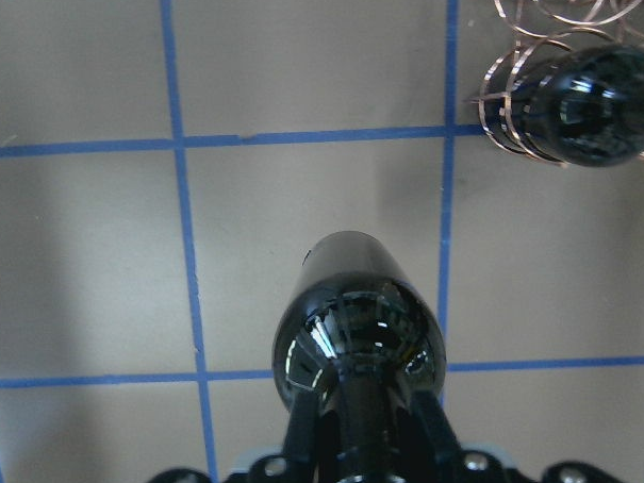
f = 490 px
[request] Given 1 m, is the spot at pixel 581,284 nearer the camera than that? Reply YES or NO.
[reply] YES
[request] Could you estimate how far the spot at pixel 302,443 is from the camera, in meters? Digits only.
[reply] 0.121
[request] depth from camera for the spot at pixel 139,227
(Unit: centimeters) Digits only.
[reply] 46.9
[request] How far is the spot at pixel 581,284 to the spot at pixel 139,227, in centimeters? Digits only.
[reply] 42.8
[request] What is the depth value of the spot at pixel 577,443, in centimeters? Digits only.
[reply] 52.2
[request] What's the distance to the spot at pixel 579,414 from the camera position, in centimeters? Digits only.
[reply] 51.2
